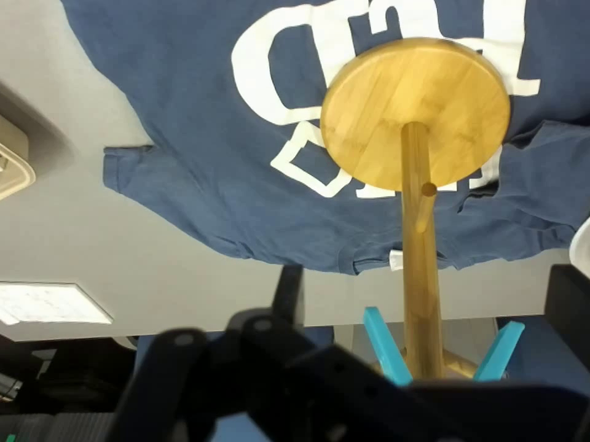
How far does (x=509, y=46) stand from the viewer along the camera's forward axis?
12.93 inches

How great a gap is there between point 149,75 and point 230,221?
207mm

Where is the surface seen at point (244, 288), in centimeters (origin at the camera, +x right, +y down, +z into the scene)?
(-7.7, 10.5, 70.6)

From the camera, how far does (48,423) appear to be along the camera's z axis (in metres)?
2.182

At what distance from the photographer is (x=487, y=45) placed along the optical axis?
33.1 cm

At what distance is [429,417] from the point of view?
74 mm

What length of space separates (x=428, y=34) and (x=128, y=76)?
0.256 meters

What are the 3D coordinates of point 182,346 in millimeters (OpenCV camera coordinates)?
(-26, 29, 107)

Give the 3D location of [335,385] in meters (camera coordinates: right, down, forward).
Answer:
(0.008, 0.032, 0.086)

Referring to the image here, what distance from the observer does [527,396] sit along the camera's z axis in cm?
8.8

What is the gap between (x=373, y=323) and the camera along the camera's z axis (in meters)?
0.243

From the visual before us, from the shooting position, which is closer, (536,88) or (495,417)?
(495,417)

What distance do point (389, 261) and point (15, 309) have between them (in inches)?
27.42

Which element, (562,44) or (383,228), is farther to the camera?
(383,228)

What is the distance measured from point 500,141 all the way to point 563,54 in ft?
0.275

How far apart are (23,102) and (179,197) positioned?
0.559 feet

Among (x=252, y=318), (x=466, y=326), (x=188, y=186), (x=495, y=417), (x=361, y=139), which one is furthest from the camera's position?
(x=466, y=326)

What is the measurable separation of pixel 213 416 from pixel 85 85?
39.4 centimetres

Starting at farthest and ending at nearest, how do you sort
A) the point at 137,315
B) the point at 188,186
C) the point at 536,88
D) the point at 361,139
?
the point at 137,315 → the point at 188,186 → the point at 361,139 → the point at 536,88

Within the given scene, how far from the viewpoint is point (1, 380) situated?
1.151 meters

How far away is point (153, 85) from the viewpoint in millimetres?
412

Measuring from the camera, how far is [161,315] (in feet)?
2.687

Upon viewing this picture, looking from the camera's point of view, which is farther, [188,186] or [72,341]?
[72,341]
